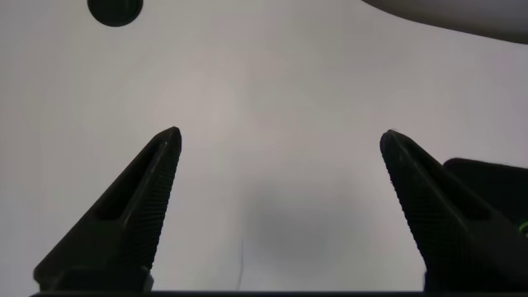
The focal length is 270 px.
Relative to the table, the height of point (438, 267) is 0.21 m.
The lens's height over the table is 0.29 m.
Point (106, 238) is 0.22 m above the table.
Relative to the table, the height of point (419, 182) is 0.21 m.
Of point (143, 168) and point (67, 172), point (67, 172) is lower.
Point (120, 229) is 0.22 m above the table.
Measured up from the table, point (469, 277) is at 0.23 m.
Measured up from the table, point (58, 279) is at 0.23 m.
